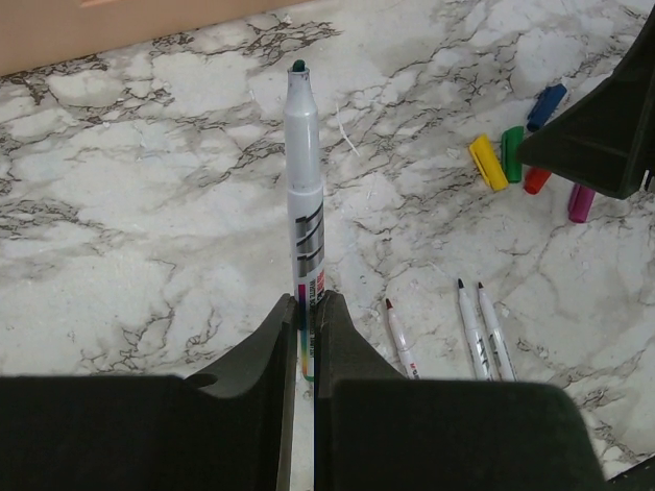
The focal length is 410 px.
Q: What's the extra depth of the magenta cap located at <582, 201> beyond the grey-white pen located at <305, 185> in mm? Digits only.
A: 204
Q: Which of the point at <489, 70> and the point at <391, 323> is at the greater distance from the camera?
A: point at <489, 70>
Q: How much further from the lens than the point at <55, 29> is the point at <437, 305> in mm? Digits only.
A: 69
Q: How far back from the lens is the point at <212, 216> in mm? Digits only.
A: 255
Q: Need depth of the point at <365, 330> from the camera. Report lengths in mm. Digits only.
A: 272
